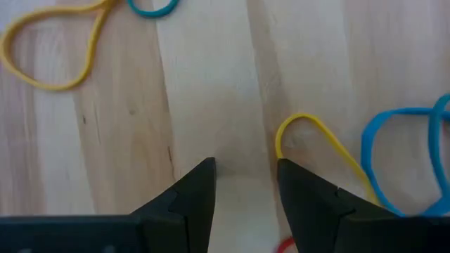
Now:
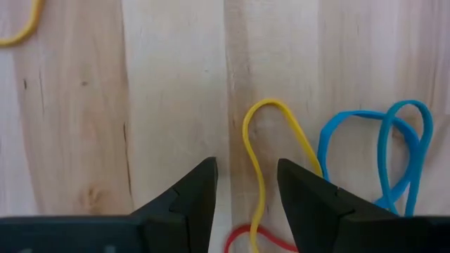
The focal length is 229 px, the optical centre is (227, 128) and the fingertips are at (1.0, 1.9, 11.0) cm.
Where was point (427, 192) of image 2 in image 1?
out of view
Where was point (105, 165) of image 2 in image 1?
[154, 183]
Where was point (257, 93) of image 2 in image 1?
[292, 103]
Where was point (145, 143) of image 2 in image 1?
[189, 161]
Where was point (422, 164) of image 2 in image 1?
out of view
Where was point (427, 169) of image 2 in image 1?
out of view
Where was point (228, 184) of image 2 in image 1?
[272, 197]
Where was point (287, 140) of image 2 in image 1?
[323, 146]
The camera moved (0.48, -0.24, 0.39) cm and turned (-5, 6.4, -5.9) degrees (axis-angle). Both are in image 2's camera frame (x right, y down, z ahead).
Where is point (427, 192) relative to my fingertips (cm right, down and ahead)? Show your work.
Same point in image 1: out of view, so can't triangulate
Depth by eye ≈ 11.4 cm
Right of the camera = (x - centre x) · depth / focal length = (427 - 227) · 11.4 / 229 = 10.0 cm
Down from the camera = (y - centre y) · depth / focal length = (192 - 128) · 11.4 / 229 = 3.2 cm
Offset = (right, down, depth) - fingertips = (10.0, 3.2, 11.4) - (1.0, 1.9, 11.0) = (9.0, 1.3, 0.4) cm
Between the fingers? no
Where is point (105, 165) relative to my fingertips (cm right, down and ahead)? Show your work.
Same point in image 1: (154, 183)
Lens distortion: small
With the camera's turn undone = (154, 183) rotated by (5, -6.4, 5.9) degrees = (122, 155)
Disparity in x = 122 - 105 = 17 px
Pixels from centre = 122 - 227 = -105 px
Depth = (focal length · move right - pixels from centre · move ahead) / disparity = (229 · 0.48 - (-105) · 0.39) / 17 = (109.92 - (-40.95)) / 17 = 150.87 / 17 = 8.9 cm
Right of the camera = (x - centre x) · depth / focal length = (105 - 227) · 8.9 / 229 = -4.7 cm
Down from the camera = (y - centre y) · depth / focal length = (165 - 128) · 8.9 / 229 = 1.4 cm
Offset = (right, down, depth) - fingertips = (-4.7, 1.4, 8.9) - (1.0, 1.9, 11.0) = (-5.7, -0.5, -2.1) cm
Between the fingers? no
